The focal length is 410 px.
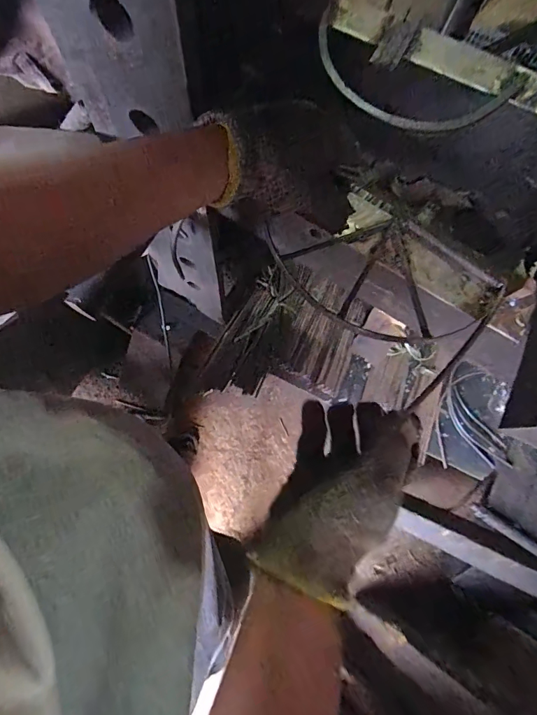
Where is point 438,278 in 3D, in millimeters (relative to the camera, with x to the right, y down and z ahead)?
(152, -73, 373)

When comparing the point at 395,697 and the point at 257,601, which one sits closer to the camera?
the point at 257,601

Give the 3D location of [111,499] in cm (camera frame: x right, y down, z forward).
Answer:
(-10.5, 9.3, 27.4)

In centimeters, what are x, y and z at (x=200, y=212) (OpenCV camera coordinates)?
(-7.6, -16.0, 43.2)

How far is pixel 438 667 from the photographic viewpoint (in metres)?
0.961

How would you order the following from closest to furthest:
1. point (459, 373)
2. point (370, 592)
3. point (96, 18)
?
1. point (96, 18)
2. point (459, 373)
3. point (370, 592)

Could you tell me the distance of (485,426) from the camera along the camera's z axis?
936mm

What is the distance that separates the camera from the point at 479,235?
592 millimetres

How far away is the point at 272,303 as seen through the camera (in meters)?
0.918

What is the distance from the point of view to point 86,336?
109.0cm

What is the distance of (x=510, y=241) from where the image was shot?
57.5 centimetres

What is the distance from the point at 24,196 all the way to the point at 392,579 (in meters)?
1.327

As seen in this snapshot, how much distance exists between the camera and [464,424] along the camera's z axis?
93.3 cm

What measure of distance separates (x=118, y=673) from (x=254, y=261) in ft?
2.340

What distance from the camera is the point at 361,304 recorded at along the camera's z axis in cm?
90.1

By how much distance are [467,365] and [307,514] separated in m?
0.771

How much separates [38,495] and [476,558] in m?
1.084

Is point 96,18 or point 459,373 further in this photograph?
point 459,373

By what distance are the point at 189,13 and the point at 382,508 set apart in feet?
2.013

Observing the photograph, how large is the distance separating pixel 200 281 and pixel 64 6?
44.7cm

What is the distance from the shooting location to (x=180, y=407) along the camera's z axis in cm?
130.8

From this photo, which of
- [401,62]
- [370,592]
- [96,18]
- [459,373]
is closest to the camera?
[96,18]

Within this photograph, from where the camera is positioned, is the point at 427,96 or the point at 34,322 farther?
the point at 34,322
